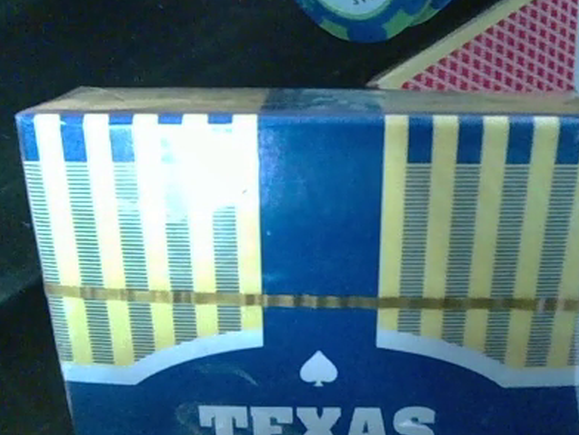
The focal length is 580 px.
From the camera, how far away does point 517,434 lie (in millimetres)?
66

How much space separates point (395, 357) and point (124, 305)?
0.101 feet

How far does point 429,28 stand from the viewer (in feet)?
0.44

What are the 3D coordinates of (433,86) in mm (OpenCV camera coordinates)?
(33, -30, 132)

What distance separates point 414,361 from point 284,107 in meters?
0.03

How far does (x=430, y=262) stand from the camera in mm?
61

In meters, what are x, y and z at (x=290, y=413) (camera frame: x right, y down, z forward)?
(0.000, 0.023, 0.067)

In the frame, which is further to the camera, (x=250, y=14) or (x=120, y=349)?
(x=250, y=14)

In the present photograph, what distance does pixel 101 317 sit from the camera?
2.60 inches

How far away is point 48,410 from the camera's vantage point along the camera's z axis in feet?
0.39

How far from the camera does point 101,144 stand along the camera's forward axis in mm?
59

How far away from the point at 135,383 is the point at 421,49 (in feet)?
0.33

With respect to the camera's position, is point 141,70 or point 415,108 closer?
point 415,108

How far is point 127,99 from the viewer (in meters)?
0.07

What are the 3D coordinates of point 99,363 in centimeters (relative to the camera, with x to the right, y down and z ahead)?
(-2.2, 1.7, 6.8)

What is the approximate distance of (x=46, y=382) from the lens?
12.0 centimetres

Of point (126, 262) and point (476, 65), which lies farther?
point (476, 65)

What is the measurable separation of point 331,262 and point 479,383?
0.073ft

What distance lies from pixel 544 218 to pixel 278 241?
0.091 ft

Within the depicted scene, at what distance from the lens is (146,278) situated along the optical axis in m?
0.06
